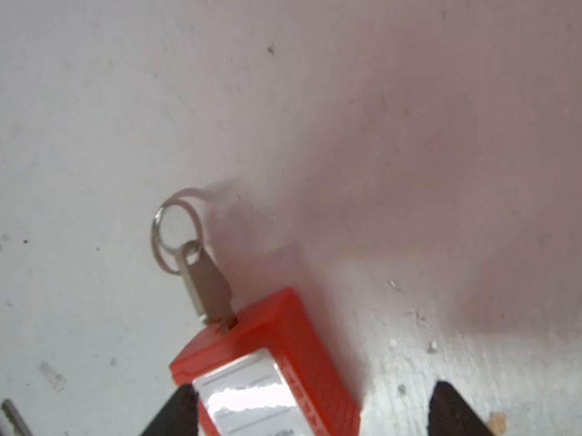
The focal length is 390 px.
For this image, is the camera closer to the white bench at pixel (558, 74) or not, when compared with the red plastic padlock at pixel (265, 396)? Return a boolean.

True

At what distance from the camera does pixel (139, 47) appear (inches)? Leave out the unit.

4.9

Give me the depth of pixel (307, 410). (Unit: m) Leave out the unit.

0.110

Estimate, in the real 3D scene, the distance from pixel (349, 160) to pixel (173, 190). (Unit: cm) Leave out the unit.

6.0

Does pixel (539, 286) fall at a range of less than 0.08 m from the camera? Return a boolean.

False

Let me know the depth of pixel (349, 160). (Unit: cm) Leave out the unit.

11.2

